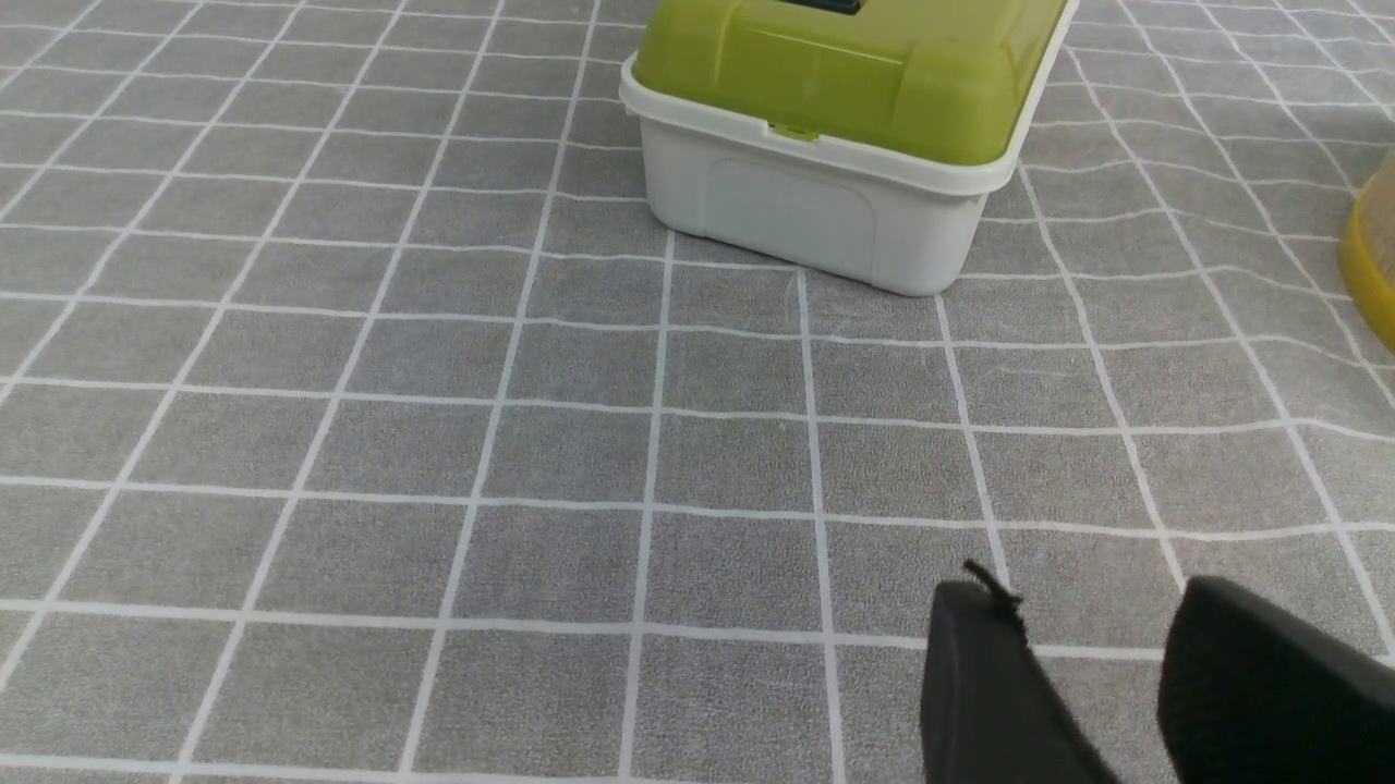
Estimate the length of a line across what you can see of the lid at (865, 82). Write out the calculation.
Physical size ≈ 13.7 cm
Opposite edges: (639, 82), (1031, 82)
Apparent size = 1031 - 639 = 392 px
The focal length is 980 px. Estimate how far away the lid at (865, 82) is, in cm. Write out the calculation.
Depth = focal length · physical size / apparent size = 980 · 13.7 / 392 = 34.2 cm
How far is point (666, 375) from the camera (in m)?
0.349
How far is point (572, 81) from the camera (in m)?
0.516
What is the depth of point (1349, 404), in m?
0.359
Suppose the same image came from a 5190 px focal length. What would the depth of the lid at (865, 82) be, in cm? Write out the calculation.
Depth = focal length · physical size / apparent size = 5190 · 13.7 / 392 = 181.4 cm
